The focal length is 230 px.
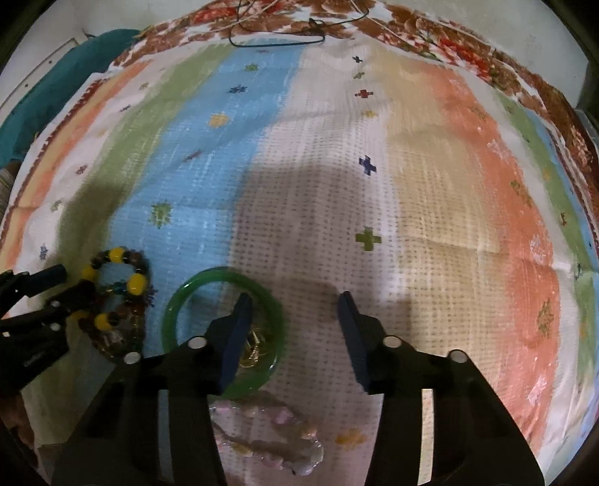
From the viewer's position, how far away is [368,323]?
0.087 metres

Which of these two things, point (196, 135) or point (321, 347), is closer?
point (321, 347)

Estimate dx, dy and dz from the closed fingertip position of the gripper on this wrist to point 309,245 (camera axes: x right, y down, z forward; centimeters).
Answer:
(0.5, -3.6, 0.3)

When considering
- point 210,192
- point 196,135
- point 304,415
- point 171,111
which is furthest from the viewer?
point 171,111

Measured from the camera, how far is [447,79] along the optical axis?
9.92 inches

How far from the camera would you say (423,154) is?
165 millimetres

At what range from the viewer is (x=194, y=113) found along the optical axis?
0.648 feet

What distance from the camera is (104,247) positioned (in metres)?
0.138

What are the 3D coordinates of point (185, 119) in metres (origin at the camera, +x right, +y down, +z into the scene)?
(-0.119, -0.131, 0.194)

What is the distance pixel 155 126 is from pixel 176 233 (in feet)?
0.503

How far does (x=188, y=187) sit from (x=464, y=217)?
0.680 feet

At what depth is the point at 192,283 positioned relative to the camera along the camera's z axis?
0.126 metres

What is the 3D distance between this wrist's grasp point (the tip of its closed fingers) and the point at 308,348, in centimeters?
2.6

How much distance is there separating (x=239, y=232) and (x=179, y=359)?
87 millimetres

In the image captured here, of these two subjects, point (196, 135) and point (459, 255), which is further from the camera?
point (196, 135)

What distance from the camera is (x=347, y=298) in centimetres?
10.6

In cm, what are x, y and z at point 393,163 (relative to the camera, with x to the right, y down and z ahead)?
(7.2, -6.1, 15.8)

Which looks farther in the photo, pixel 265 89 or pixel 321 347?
pixel 265 89

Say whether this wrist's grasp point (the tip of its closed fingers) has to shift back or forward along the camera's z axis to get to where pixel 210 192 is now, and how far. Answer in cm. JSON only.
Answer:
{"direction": "forward", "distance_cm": 1.9}

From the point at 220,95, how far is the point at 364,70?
18.4 centimetres

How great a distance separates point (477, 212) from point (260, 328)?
18.0 centimetres

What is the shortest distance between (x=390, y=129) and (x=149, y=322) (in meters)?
0.238

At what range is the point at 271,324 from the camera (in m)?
0.115

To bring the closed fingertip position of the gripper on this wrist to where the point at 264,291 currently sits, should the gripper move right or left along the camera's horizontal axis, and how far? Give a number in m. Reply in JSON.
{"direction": "left", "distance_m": 0.020}

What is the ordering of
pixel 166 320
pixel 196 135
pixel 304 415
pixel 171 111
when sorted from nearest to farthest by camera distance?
pixel 304 415 < pixel 166 320 < pixel 196 135 < pixel 171 111

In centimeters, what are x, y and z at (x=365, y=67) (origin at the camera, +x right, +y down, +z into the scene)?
(8.9, -23.6, 23.1)

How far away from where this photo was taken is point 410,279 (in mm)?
123
